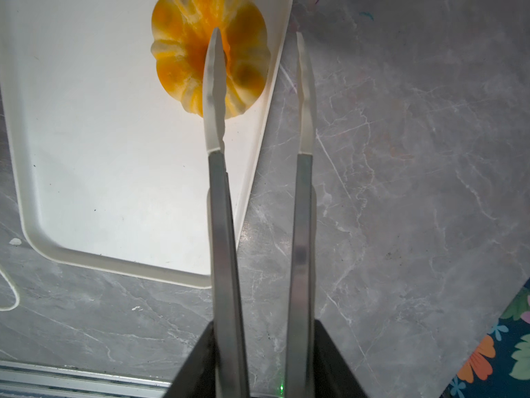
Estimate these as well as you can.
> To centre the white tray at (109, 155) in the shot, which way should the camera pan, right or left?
left
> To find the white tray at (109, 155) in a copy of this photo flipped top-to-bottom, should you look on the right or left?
left
